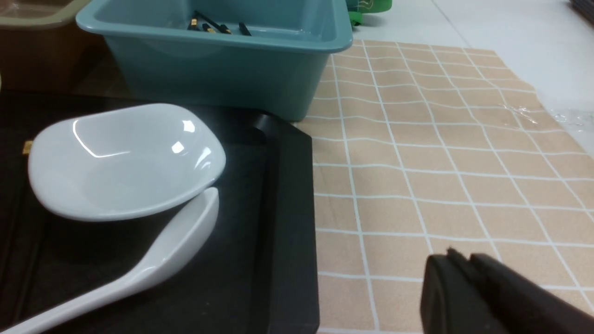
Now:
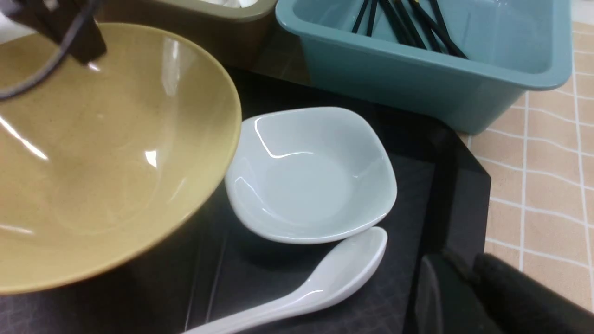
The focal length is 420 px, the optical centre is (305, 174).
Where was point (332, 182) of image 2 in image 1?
[163, 172]
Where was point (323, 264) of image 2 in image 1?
[157, 240]
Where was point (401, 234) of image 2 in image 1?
[241, 205]
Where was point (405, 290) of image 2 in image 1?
[250, 249]
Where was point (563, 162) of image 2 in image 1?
[376, 130]
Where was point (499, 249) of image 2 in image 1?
[334, 201]
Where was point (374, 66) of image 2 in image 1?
[185, 58]
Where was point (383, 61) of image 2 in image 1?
[192, 51]
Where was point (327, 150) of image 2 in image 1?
[154, 145]
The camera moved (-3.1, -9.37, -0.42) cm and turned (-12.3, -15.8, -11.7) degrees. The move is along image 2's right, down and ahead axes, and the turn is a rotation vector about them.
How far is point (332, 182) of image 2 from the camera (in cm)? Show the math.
Same point in image 1: (163, 172)
Lens distortion: small
Without the rotation = (163, 172) rotated by (12.3, 15.8, 11.7) degrees = (294, 66)
Parallax in y = 66 - 182 = -116 px
Pixels from centre = 66 - 174 = -108 px
Depth = (focal length · move down - pixels from centre · move ahead) / parallax = (420 · (-9.37) - (-108) · (-0.42)) / (-116) = (-3935.4 - 45.36) / (-116) = -3980.76 / (-116) = 34.3 cm
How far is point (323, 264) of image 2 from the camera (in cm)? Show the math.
Same point in image 1: (157, 240)
Lens distortion: small
Without the rotation = (157, 240) rotated by (12.3, 15.8, 11.7) degrees = (278, 130)
Parallax in y = 130 - 264 = -134 px
Pixels from centre = 130 - 174 = -44 px
Depth = (focal length · move down - pixels from centre · move ahead) / parallax = (420 · (-9.37) - (-44) · (-0.42)) / (-134) = (-3935.4 - 18.48) / (-134) = -3953.88 / (-134) = 29.5 cm
